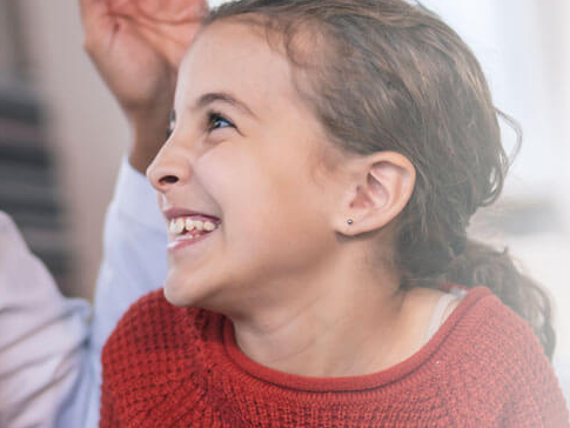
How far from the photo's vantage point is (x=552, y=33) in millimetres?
1022

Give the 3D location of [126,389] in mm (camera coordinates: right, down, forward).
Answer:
(-115, 127, 1085)

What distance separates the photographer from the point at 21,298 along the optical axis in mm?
1339

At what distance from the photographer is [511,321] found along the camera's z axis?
37.7 inches

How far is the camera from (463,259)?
3.38ft

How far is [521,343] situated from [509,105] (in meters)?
0.18

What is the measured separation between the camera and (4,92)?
116 inches

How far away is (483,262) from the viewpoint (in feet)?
3.39

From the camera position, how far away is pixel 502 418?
0.93 metres

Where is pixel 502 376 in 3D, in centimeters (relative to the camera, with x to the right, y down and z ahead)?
(13, 10, 94)

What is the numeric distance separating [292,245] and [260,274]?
0.09 ft

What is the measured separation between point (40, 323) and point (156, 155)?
0.30m

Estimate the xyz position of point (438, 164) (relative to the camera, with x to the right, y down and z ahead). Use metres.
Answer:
(0.10, -0.03, 1.00)

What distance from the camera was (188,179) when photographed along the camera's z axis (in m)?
1.00

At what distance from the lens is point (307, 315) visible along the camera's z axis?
1.01m
